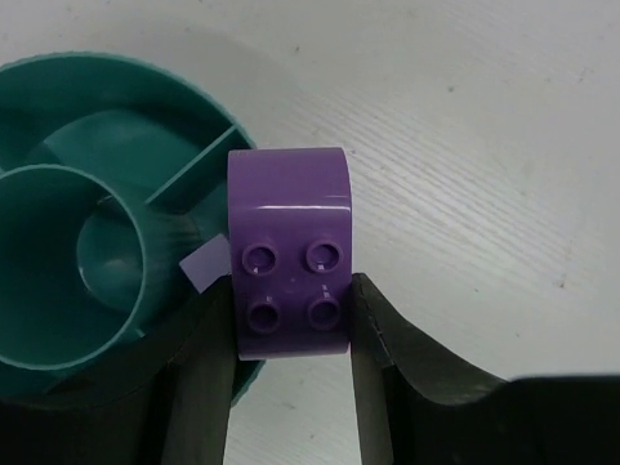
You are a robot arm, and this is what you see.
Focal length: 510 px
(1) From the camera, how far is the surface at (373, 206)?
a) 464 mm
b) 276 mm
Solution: b
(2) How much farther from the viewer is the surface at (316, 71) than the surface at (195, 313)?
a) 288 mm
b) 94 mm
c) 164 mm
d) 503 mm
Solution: c
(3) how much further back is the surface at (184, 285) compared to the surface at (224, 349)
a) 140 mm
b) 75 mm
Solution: b
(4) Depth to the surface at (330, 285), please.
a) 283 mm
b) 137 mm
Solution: b
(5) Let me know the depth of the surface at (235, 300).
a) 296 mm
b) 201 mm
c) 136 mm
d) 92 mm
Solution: c
